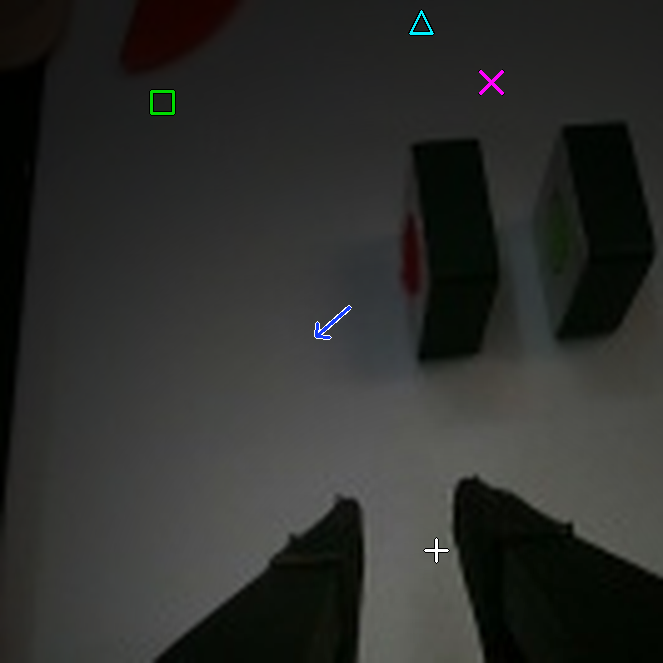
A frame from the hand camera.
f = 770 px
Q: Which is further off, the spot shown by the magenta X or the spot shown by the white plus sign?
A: the spot shown by the magenta X
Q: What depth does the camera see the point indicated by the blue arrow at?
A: 23.9 centimeters
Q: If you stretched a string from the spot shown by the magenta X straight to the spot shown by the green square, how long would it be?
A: 11.4 centimeters
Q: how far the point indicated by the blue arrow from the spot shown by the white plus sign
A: 6.2 centimeters
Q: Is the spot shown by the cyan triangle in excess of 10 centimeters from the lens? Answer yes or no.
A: yes
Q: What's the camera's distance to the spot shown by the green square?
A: 27.3 centimeters
